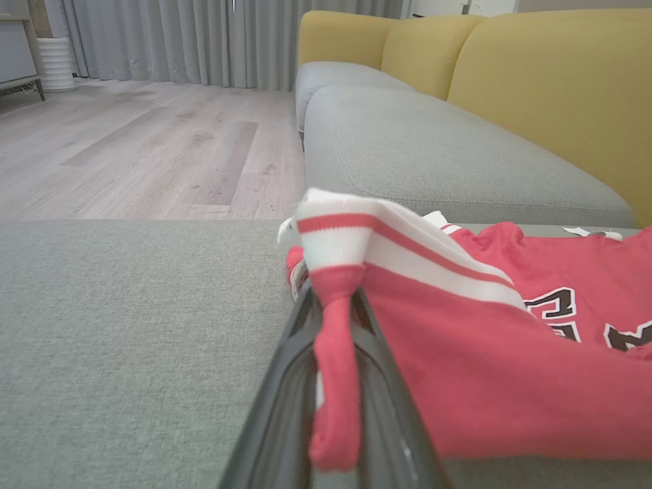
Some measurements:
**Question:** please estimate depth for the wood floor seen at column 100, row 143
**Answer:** 1.580 m

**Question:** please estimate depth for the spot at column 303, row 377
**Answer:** 0.069 m

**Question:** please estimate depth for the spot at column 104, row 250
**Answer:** 0.267 m

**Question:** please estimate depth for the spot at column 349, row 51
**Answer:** 2.398 m

